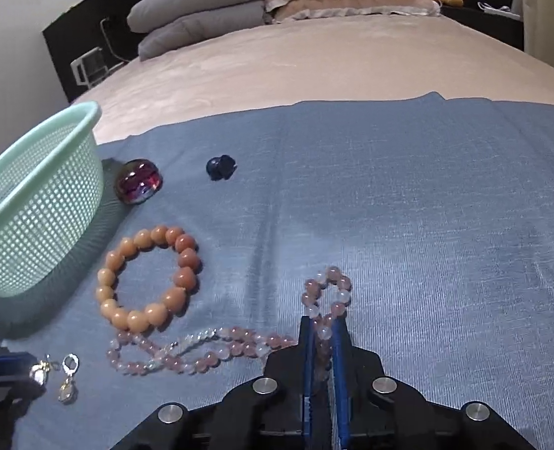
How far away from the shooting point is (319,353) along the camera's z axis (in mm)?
109

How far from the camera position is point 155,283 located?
0.159m

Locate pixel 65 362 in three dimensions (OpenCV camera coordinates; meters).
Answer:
(-0.128, 0.075, 0.134)

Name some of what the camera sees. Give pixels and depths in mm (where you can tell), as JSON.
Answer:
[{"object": "shiny dark red oval ornament", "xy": [138, 181], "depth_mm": 226}, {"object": "pink bed", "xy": [317, 65], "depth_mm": 384}, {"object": "pink bead strand", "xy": [197, 350]}]

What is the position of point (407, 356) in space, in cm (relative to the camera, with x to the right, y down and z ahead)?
(4.9, 5.0, 10.0)

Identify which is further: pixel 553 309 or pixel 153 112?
pixel 153 112

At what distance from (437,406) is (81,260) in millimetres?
230

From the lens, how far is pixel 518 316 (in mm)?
93

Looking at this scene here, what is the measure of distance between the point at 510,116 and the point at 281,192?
21.4 centimetres

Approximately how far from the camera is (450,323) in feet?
0.339

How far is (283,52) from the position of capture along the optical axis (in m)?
0.494

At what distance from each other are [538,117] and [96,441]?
1.304ft

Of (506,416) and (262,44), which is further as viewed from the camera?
(262,44)

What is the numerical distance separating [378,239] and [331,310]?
0.045 meters

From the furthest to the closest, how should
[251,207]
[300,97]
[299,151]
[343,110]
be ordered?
1. [300,97]
2. [343,110]
3. [299,151]
4. [251,207]

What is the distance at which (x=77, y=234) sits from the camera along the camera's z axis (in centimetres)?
20.2

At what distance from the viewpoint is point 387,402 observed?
0.210 feet

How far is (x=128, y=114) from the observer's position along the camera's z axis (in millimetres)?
417
